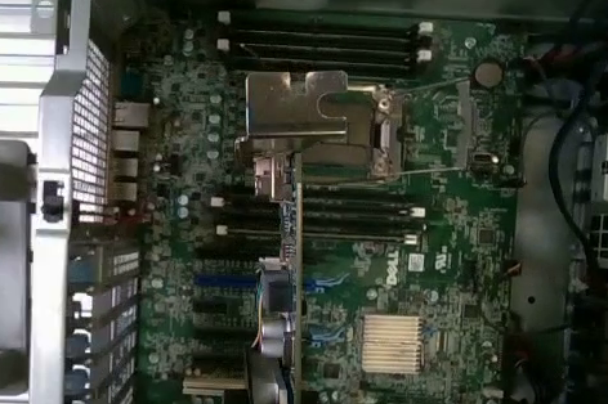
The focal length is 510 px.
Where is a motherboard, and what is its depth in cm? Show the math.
Pixel: (407, 264)
Edges: (136, 225), (514, 214)
Size in pixels = √((514 − 136)² + (225 − 214)²) = 378 px
True size ≈ 28.7 cm
Depth = focal length × true size ÷ size in pixels = 510 × 28.7 ÷ 378 = 38.7 cm
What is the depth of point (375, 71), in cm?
37.8
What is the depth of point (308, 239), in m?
0.386
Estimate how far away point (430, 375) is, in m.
0.388
